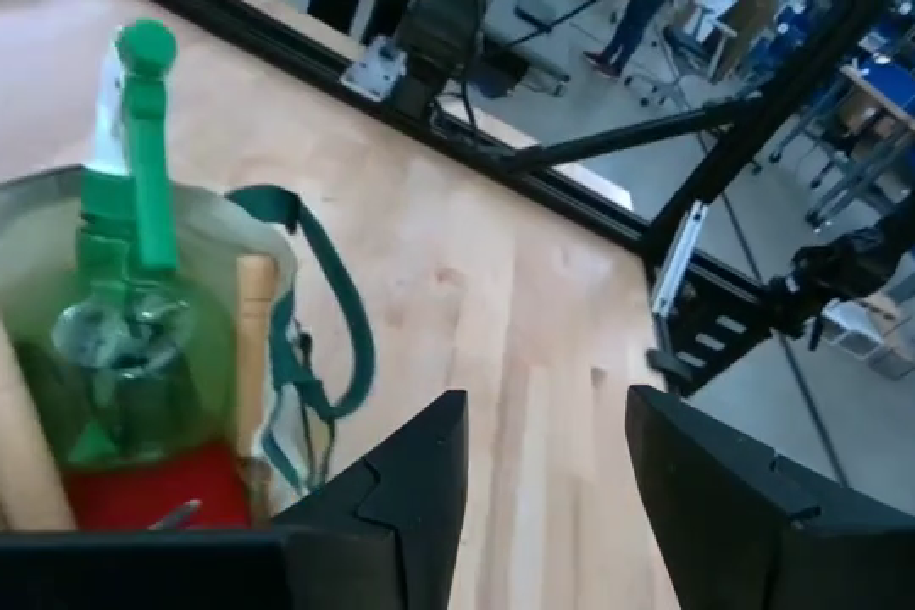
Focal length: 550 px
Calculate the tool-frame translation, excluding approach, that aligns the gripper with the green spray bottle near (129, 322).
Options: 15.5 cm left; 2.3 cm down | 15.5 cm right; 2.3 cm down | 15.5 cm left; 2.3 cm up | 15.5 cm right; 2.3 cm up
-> 15.5 cm left; 2.3 cm down
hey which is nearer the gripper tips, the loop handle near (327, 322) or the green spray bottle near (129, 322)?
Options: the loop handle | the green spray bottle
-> the green spray bottle
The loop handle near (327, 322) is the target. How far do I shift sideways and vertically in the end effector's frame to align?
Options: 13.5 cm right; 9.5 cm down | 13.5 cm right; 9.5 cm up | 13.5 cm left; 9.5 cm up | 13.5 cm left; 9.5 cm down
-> 13.5 cm left; 9.5 cm down
